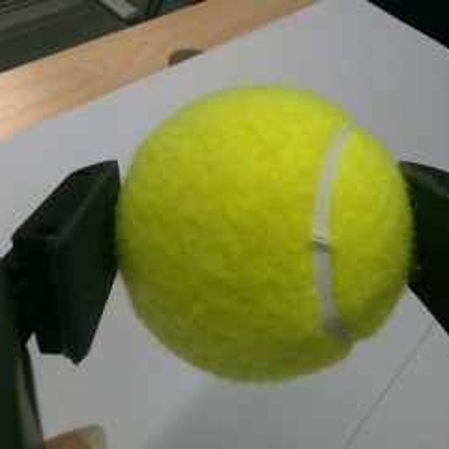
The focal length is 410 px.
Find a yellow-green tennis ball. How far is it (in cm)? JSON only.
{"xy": [264, 214], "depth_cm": 7.7}
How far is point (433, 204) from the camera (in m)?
0.093
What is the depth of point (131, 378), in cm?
21.0
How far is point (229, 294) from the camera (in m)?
0.080
